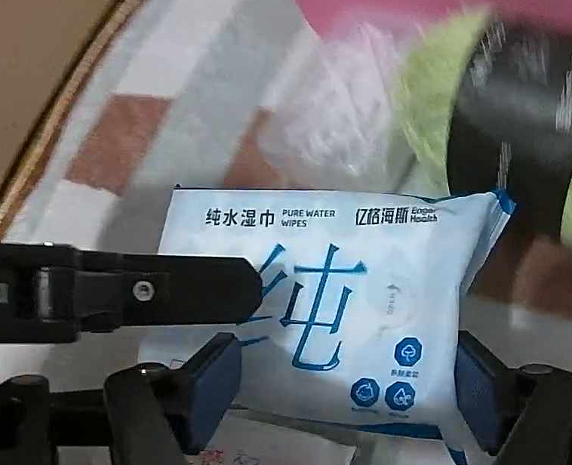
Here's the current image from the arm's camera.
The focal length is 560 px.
I need to know if the point at (247, 239) is closer than 0.3 m to the camera. Answer yes or no.
Yes.
What's the distance between the point at (524, 239) and the point at (222, 43), in m?
0.222
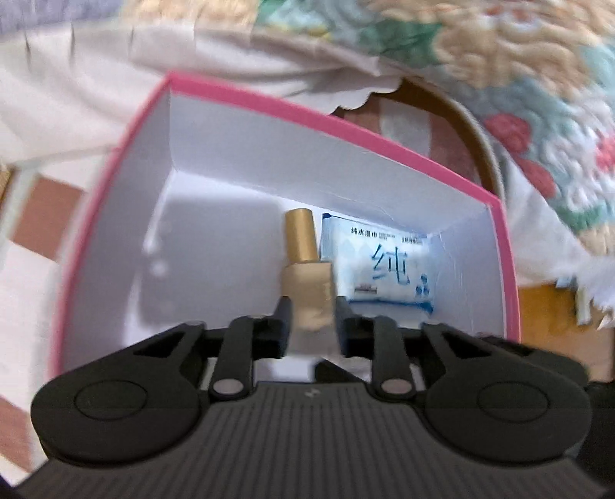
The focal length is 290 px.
I need to know if the point at (219, 86) is closer than 0.3 m to the camera. Answer yes or no.
Yes.
What's the distance between the point at (219, 86) and the point at (286, 59), in m?
0.094
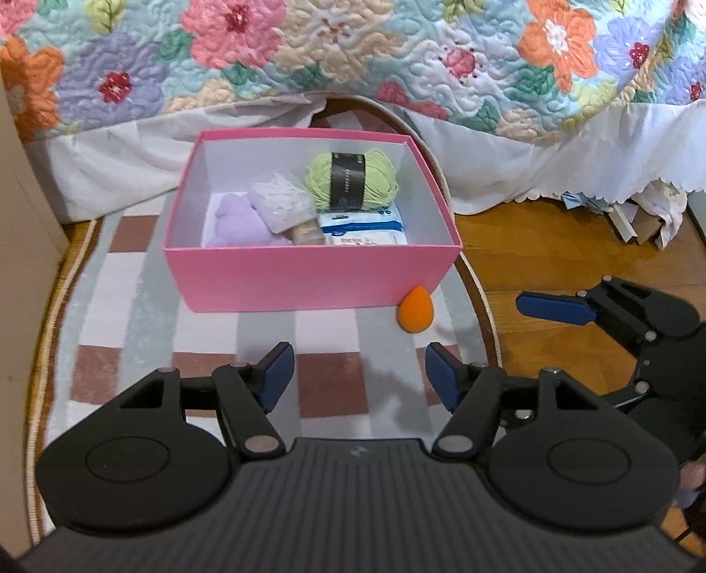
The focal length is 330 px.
I need to know if the point at (218, 243) is closer than 0.9 m to the camera. Answer yes or no.
Yes.
What's the distance between the point at (163, 202) and the point at (215, 250), in m?
0.243
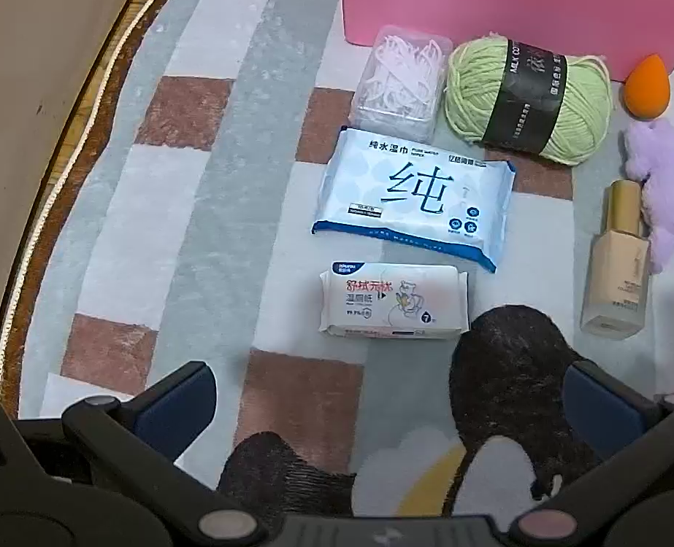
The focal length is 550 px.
I need to know if the point at (366, 44) is closer than 0.3 m to the camera. Answer yes or no.
No.
What's the distance between the point at (208, 348) and the point at (581, 343), in m?
0.239
